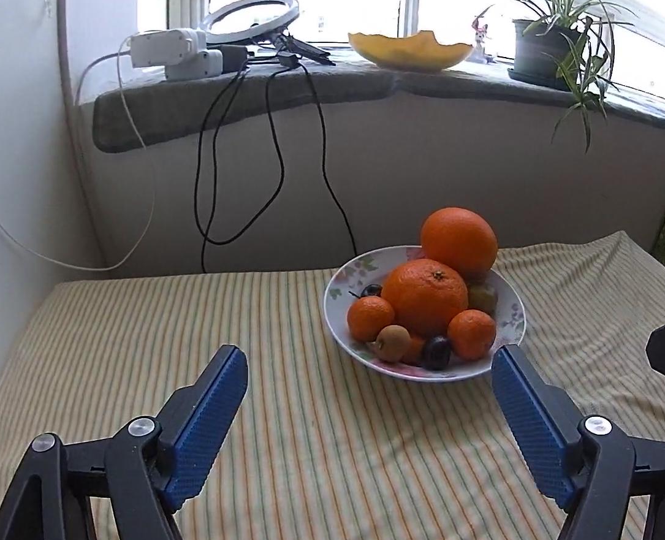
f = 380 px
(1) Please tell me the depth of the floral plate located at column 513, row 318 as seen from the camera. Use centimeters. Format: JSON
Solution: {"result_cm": 30.3}
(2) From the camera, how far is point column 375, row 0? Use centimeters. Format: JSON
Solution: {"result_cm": 100.6}
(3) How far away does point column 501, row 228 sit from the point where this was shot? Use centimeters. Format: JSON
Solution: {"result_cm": 60.0}
